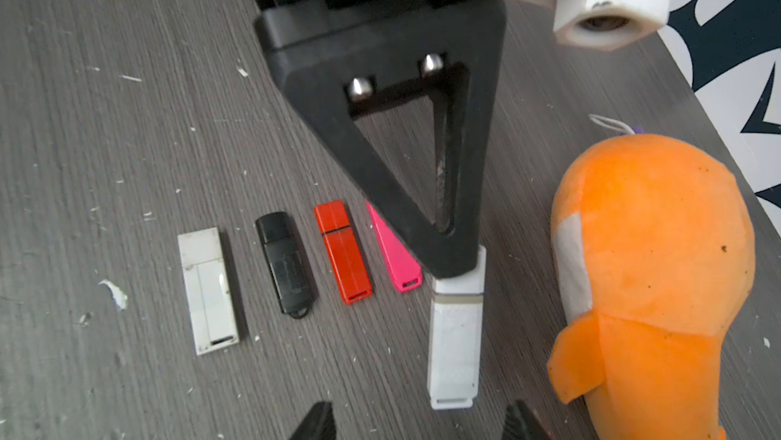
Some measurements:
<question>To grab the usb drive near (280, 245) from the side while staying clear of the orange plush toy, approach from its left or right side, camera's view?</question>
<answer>left</answer>
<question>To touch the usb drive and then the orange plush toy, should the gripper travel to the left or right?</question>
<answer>right</answer>
